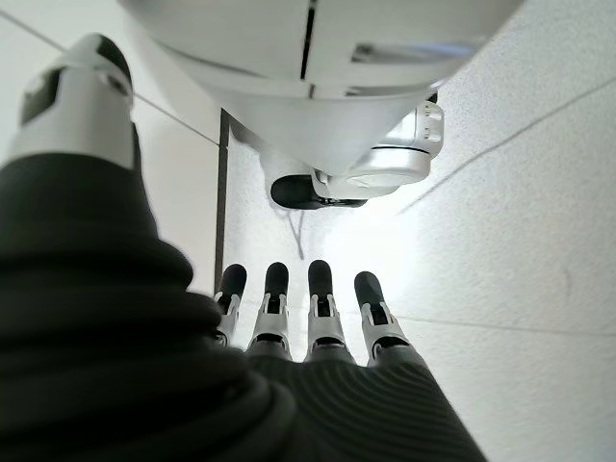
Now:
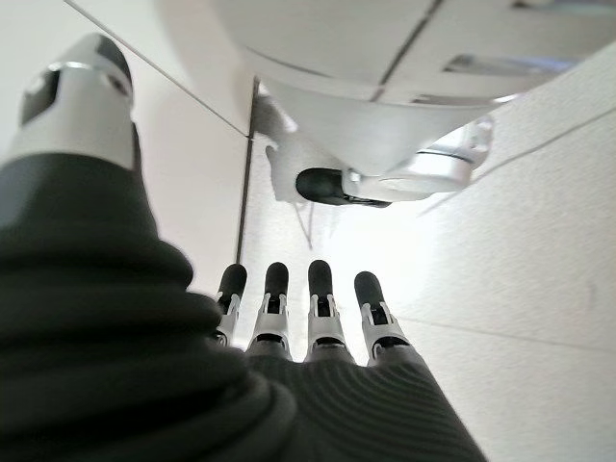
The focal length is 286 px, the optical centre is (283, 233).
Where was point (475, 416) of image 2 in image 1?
[467, 410]
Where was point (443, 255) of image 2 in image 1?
[421, 251]
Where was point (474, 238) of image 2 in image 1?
[449, 232]
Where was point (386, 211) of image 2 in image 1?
[363, 210]
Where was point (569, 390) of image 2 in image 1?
[556, 376]
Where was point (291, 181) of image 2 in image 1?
[268, 188]
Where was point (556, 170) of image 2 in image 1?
[521, 162]
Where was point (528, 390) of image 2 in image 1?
[516, 379]
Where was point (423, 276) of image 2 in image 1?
[403, 273]
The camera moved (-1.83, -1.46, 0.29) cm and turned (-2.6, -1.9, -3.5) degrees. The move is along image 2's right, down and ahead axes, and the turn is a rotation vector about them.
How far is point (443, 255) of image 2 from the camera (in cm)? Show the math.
Same point in image 1: (421, 251)
Lens distortion: small
Without the rotation = (421, 251) rotated by (2.6, 1.9, 3.5) degrees = (432, 247)
Parallax in x = 432 - 443 = -11 px
Pixels from centre = 432 - 283 = 149 px
Depth = (focal length * move right - pixels from centre * move ahead) / parallax = (286 * (-1.83) - 149 * 0.29) / (-11) = (-523.38 - 43.21) / (-11) = -566.59 / (-11) = 51.5 cm
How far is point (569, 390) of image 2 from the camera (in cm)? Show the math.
Same point in image 1: (556, 376)
Lens distortion: too large to triangulate
Depth: about 48.6 cm
